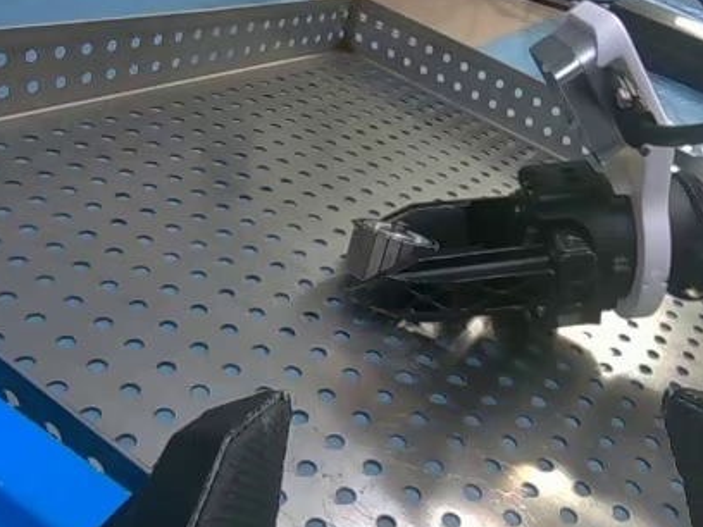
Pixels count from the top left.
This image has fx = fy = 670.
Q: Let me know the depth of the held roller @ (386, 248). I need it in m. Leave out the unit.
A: 0.263
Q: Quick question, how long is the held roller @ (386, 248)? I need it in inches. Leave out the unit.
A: 1.5
